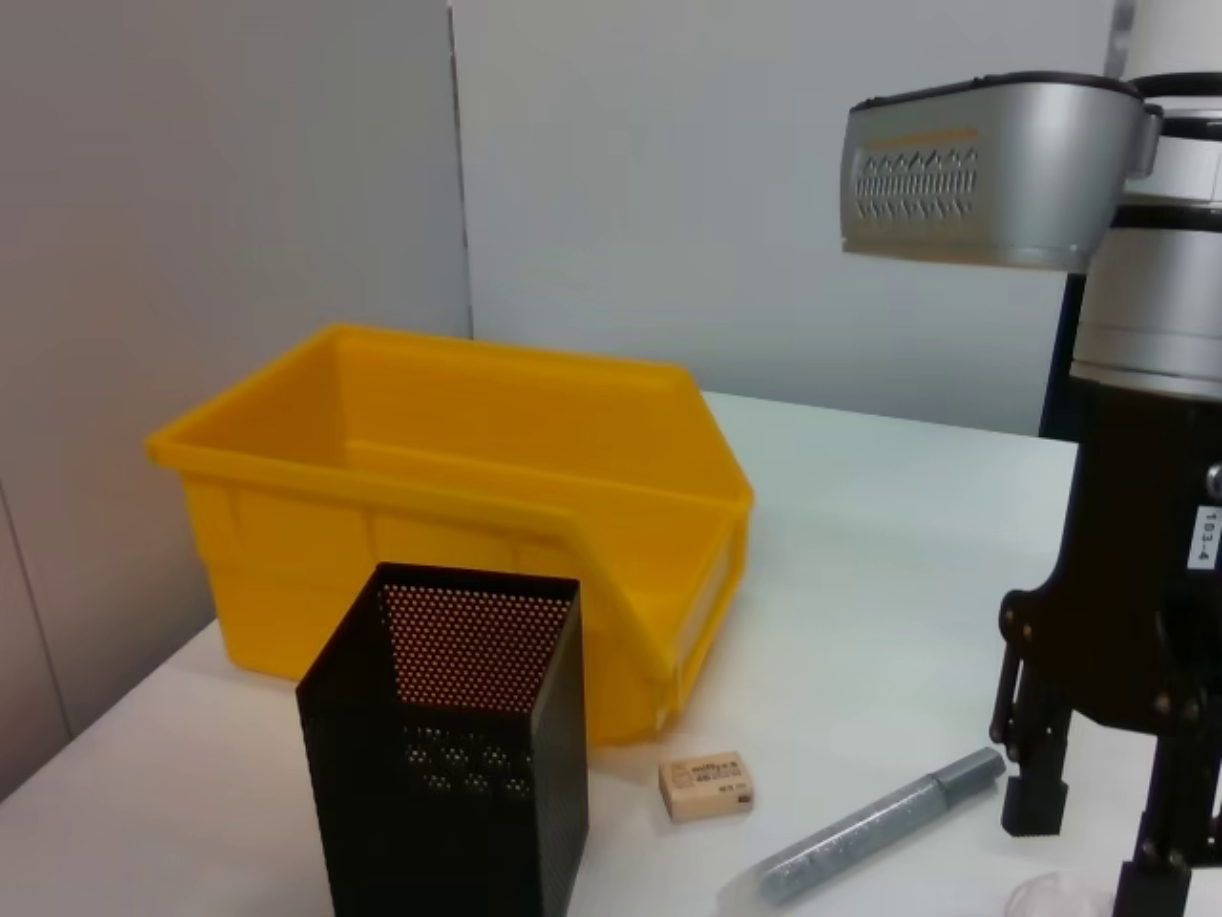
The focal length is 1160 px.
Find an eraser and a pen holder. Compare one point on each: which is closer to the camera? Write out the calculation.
Eraser: pixel (701, 788), depth ≈ 43.3 cm
Pen holder: pixel (485, 778), depth ≈ 33.5 cm
Compare the depths: 33.5 < 43.3
Answer: pen holder
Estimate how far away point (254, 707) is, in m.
0.497
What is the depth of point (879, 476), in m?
0.670
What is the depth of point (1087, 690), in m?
0.280
